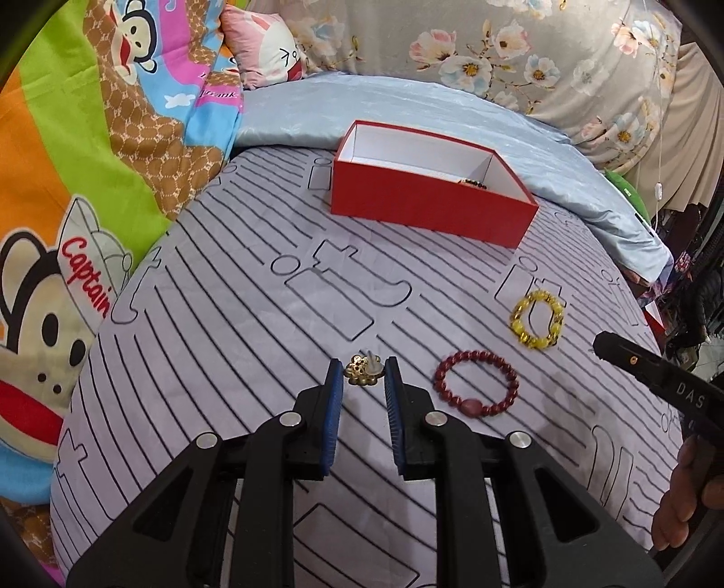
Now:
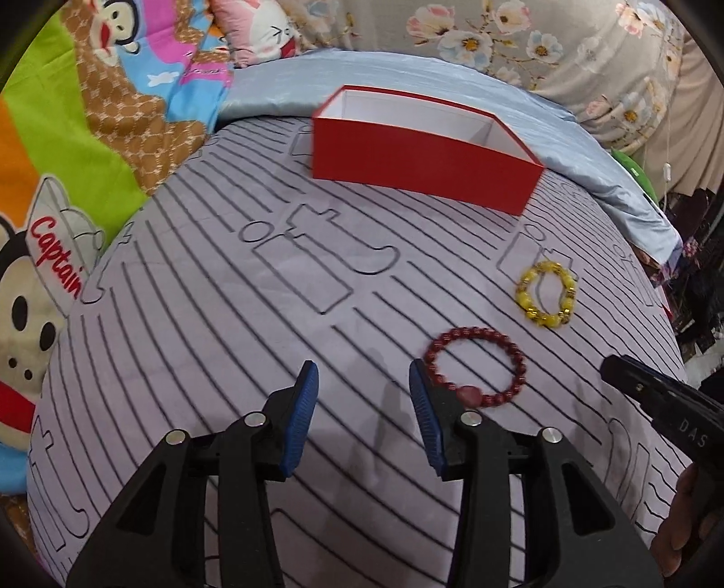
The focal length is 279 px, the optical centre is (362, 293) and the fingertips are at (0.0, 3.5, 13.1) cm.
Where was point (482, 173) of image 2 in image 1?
[482, 213]
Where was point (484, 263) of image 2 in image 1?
[483, 294]
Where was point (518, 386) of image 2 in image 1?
[512, 398]
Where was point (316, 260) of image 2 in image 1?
[341, 293]
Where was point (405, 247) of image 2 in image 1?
[416, 281]
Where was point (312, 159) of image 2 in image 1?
[330, 196]
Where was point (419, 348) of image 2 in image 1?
[430, 369]
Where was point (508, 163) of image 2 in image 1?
[506, 204]
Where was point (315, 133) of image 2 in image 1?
[334, 173]
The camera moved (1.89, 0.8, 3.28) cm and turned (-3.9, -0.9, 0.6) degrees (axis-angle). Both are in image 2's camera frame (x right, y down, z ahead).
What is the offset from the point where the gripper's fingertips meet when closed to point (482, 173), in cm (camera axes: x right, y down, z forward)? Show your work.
In image 1: (482, 213)
Lens distortion: too large to triangulate
Depth: about 23.0 cm
Right of the camera: about 11.4 cm
Down from the camera: about -11.4 cm
Offset = (right, down, depth) - fingertips = (11.4, -11.4, 23.0) - (0.0, 3.5, 13.1) = (11.4, -14.9, 9.9) cm
Between the fingers? no
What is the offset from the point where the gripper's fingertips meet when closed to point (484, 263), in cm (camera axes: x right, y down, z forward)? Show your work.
In image 1: (483, 294)
Lens distortion: too large to triangulate
Depth: about 20.9 cm
Right of the camera: about 9.9 cm
Down from the camera: about -2.5 cm
Offset = (right, down, depth) - fingertips = (9.9, -2.5, 20.9) - (0.0, 3.5, 13.1) = (9.9, -6.0, 7.8) cm
Between the fingers? no
